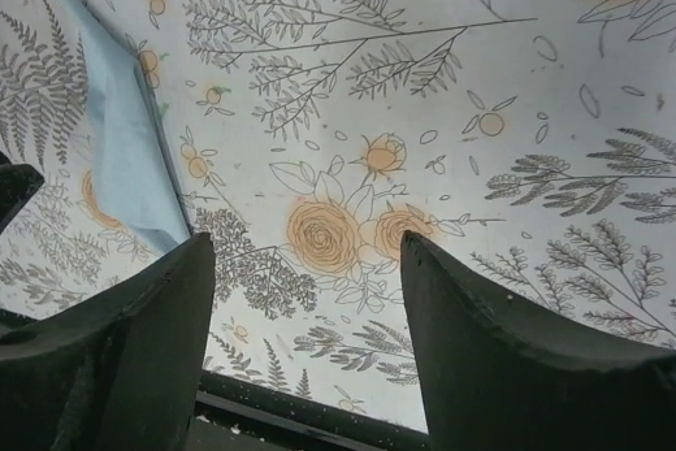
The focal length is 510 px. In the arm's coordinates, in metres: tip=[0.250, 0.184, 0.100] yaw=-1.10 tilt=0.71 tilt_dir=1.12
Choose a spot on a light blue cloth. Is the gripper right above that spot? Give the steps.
Light blue cloth: at (130, 174)
Going straight down, the gripper lands at: (400, 167)
Error right in the picture ≈ -0.147 m
Error up in the picture ≈ -0.020 m
Picture right, in the arm's axes = (cos(yaw), sin(yaw)) = (cos(-1.10), sin(-1.10)) = (0.454, -0.891)
Picture up, in the arm's axes = (-sin(yaw), cos(yaw)) = (0.891, 0.454)
Move = error right * picture right + error up * picture up = -0.147 * (0.454, -0.891) + (-0.020) * (0.891, 0.454) = (-0.085, 0.122) m
Goal = tip + move = (0.250, 0.184) + (-0.085, 0.122) = (0.165, 0.306) m
Length of the move = sqrt((-0.085)^2 + 0.122^2) = 0.149 m
Lined up (within 0.02 m)? 0.149 >= 0.02, so no
